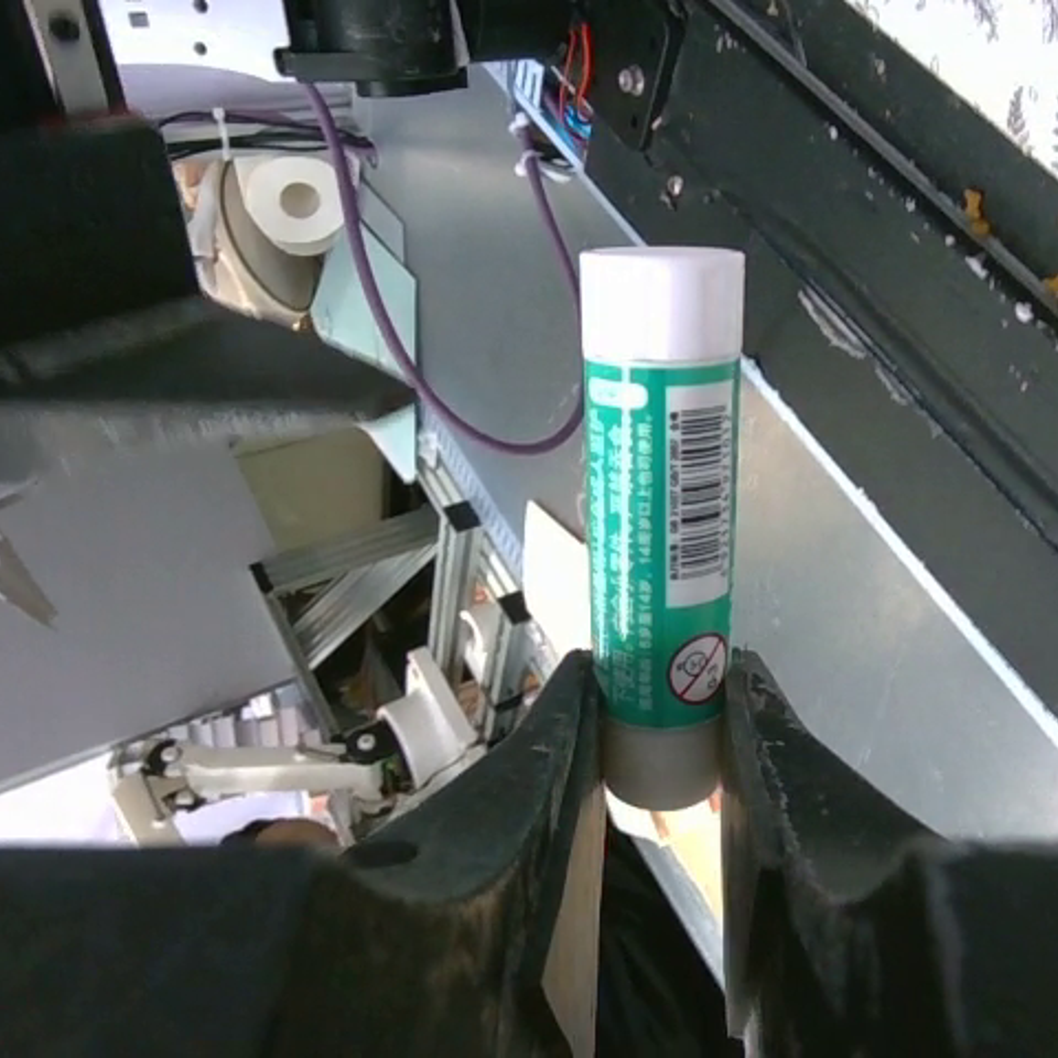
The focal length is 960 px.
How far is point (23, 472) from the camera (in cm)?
17.8
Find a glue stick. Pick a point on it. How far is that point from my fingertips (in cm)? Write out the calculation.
Where the fingertips would meet: pixel (665, 657), depth: about 14.9 cm
Glue stick: pixel (664, 292), depth: about 10.7 cm
Ahead = object depth - fingertip depth = 10.7 - 14.9 = -4.2 cm
Right of the fingertips: about 0.0 cm
Down from the fingertips: about -4.6 cm
Total distance = sqrt(ahead^2 + right^2 + down^2) = sqrt((-4.2)^2 + 0.0^2 + (-4.6)^2) = 6.2 cm
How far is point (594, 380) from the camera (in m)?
0.115
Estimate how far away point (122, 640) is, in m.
2.201
